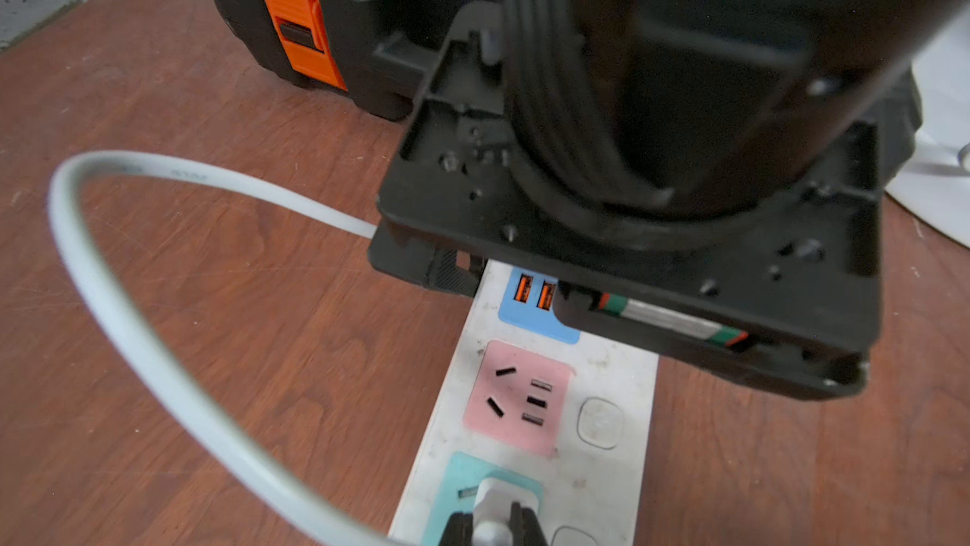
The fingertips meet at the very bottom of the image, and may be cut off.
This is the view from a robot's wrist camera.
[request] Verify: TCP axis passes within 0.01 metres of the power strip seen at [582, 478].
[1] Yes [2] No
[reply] [2] No
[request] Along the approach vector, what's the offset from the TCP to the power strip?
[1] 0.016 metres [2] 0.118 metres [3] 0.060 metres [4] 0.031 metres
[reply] [4] 0.031 metres
